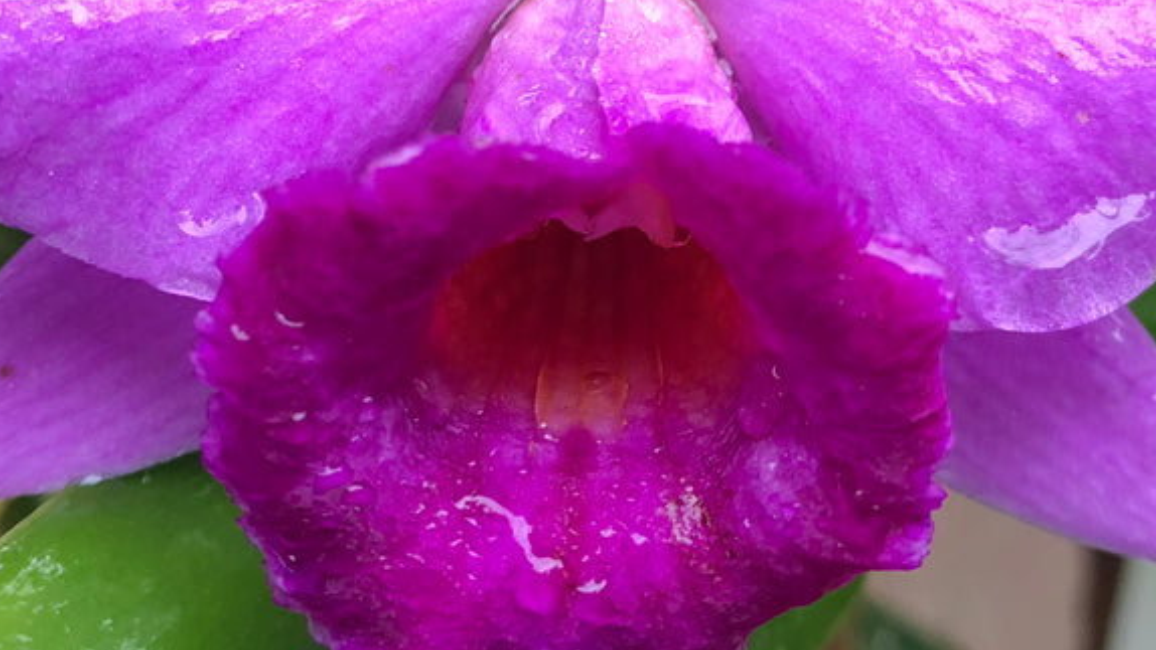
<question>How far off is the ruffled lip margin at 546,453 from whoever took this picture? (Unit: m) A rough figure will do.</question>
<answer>0.12 m</answer>
